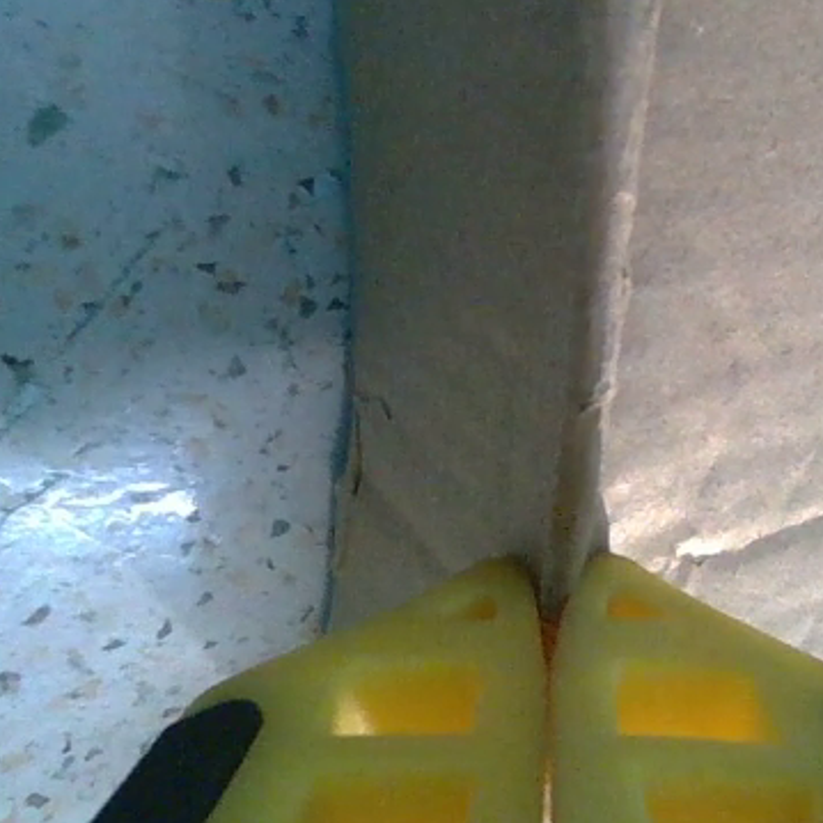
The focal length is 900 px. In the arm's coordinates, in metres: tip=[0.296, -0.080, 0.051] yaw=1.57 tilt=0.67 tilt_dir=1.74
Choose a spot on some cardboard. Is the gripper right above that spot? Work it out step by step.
Cardboard: pixel (805, 85)
Where the gripper would land: (442, 518)
Error right in the image ~ 0.068 m
Error up in the image ~ 0.045 m
Image right, in the arm's axes = (cos(yaw), sin(yaw)) = (cos(1.57), sin(1.57)) = (0.001, 1.000)
Image up, in the arm's axes = (-sin(yaw), cos(yaw)) = (-1.000, 0.001)
Move = error right * image right + error up * image up = 0.068 * (0.001, 1.000) + 0.045 * (-1.000, 0.001) = (-0.045, 0.068) m
Target = tip + move = (0.296, -0.080) + (-0.045, 0.068) = (0.251, -0.012) m
Length of the move = sqrt((-0.045)**2 + 0.068**2) = 0.082 m
Lined up (within 0.02 m)? 0.082 >= 0.02, so no
